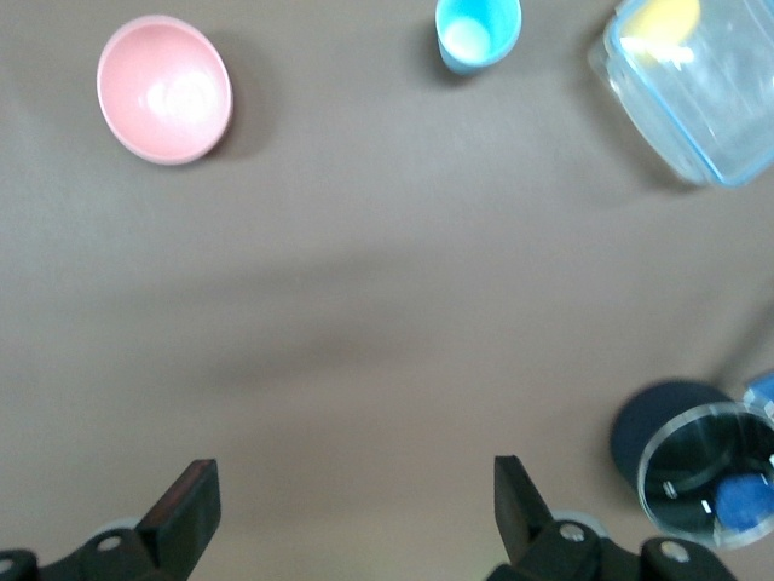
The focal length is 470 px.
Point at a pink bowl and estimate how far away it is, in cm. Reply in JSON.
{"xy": [165, 87], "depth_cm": 50.7}
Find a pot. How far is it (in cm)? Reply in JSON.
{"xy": [702, 466], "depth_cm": 55.8}
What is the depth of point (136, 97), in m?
0.50
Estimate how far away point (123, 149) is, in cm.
53.1
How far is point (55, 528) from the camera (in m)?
0.64
